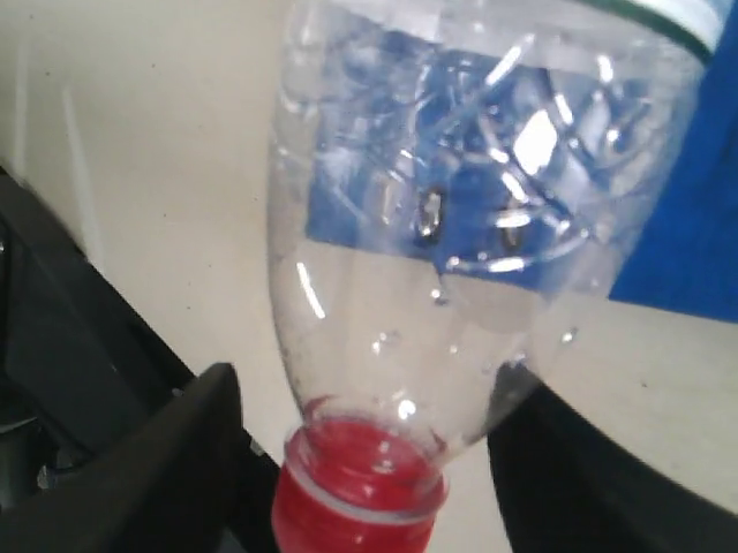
### Need the left-right offset of the binder at column 679, row 230 wrt the fingertips. (Unit: cm)
right by 5.6

### For this image, determine the depth of the binder at column 679, row 230. (Unit: cm) Leave out the unit.
10.2

### Per the end effector's camera, does it need to go up or down to point at the binder at column 679, row 230?
up

